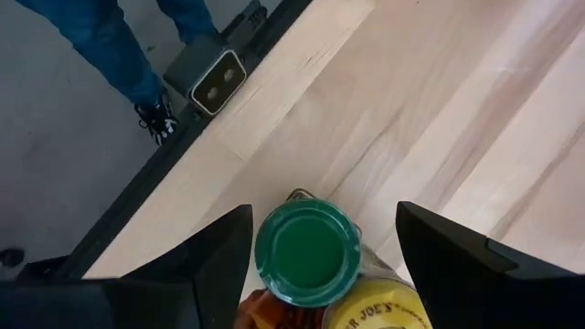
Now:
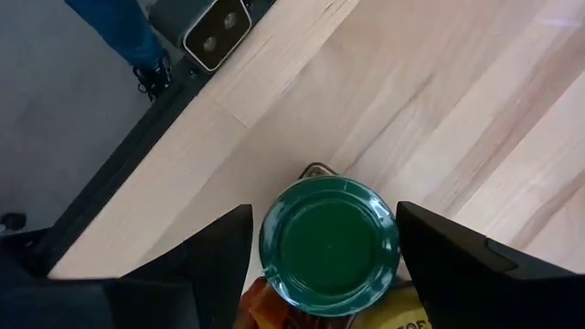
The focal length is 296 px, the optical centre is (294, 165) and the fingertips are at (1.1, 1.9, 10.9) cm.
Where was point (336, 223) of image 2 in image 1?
[312, 233]
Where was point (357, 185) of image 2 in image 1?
[328, 205]
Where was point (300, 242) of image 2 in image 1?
[285, 248]
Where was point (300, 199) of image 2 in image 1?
[284, 215]
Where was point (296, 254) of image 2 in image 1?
[283, 257]
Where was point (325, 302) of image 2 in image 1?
[307, 295]
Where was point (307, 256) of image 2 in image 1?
[291, 258]
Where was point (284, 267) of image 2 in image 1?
[274, 268]
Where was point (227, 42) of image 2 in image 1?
[226, 91]
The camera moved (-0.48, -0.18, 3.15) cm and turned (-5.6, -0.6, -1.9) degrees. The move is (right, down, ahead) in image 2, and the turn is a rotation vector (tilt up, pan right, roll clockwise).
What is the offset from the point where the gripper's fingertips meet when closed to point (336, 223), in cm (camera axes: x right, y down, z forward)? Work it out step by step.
Match in image 1: (312, 233)
Lens distortion: small
With the camera's turn undone = (312, 233) rotated by (5.6, 0.6, 1.9) degrees = (313, 204)
Disparity in x = 313 - 336 = -23 px
Pixels from centre = 313 - 294 = 19 px
Depth = (focal length × move right - pixels from centre × move ahead) / disparity = (296 × (-0.48) - 19 × 3.15) / (-23) = (-142.08 - 59.85) / (-23) = -201.93 / (-23) = 8.8 cm
Right of the camera = (x - centre x) × depth / focal length = (336 - 294) × 8.8 / 296 = 1.2 cm
Down from the camera = (y - centre y) × depth / focal length = (223 - 165) × 8.8 / 296 = 1.7 cm
Offset = (right, down, depth) - fingertips = (1.2, 1.7, 8.8) - (1.1, 1.9, 10.9) = (0.1, -0.2, -2.1) cm
Would closing now pinch that exact spot? yes
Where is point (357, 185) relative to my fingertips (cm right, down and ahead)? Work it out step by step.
Match in image 1: (328, 205)
Lens distortion: small
With the camera's turn undone = (328, 205) rotated by (5.6, 0.6, 1.9) degrees = (330, 177)
Disparity in x = 330 - 357 = -27 px
Pixels from centre = 330 - 294 = 36 px
Depth = (focal length × move right - pixels from centre × move ahead) / disparity = (296 × (-0.48) - 36 × 3.15) / (-27) = (-142.08 - 113.4) / (-27) = -255.48 / (-27) = 9.5 cm
Right of the camera = (x - centre x) × depth / focal length = (357 - 294) × 9.5 / 296 = 2.0 cm
Down from the camera = (y - centre y) × depth / focal length = (185 - 165) × 9.5 / 296 = 0.6 cm
Offset = (right, down, depth) - fingertips = (2.0, 0.6, 9.5) - (1.1, 1.9, 10.9) = (0.9, -1.3, -1.4) cm
Would closing now pinch that exact spot? maybe
